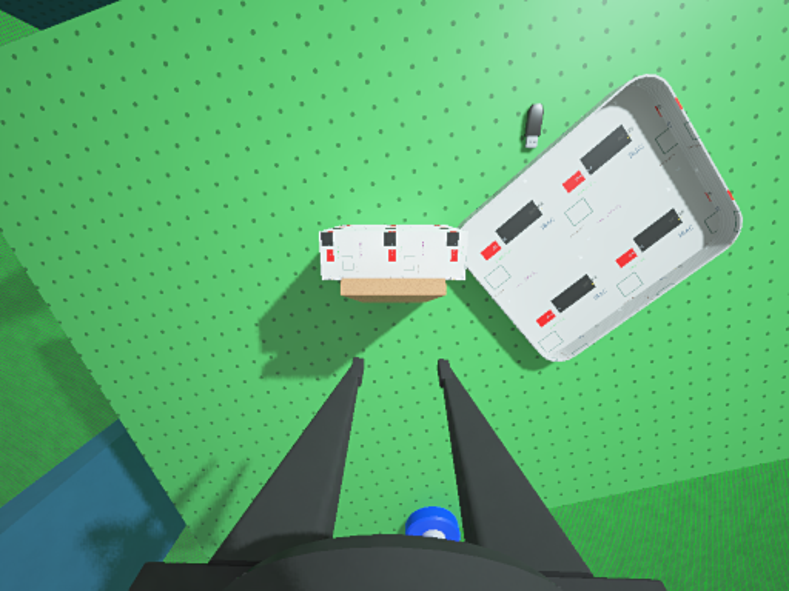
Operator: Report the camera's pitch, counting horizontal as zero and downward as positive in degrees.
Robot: around 74°
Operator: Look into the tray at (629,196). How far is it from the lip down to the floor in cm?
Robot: around 2.4 centimetres
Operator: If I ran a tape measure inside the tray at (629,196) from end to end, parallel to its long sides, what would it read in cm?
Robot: around 26.8 centimetres
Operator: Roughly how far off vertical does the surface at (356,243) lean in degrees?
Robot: around 90°
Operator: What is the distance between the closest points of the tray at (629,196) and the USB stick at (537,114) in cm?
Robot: around 0.9 centimetres
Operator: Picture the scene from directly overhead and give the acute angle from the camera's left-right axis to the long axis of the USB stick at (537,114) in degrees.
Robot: around 88°
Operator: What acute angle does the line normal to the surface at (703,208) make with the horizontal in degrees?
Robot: around 89°
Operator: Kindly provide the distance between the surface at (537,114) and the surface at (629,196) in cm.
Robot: around 15.1 centimetres
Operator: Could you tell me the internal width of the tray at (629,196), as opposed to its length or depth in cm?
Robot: around 22.5 centimetres
